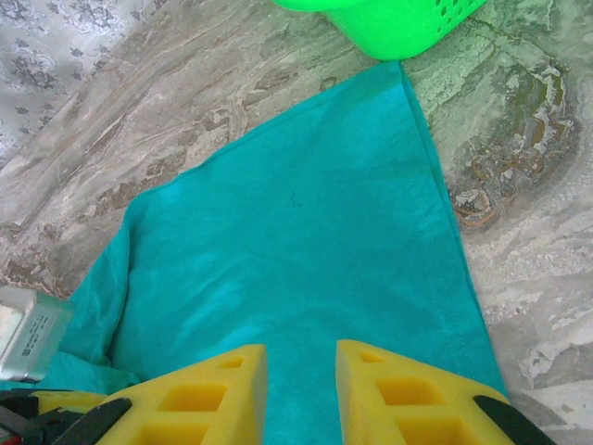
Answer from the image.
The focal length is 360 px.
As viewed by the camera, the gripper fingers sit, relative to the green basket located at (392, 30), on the left.
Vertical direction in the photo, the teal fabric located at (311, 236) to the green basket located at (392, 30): up.
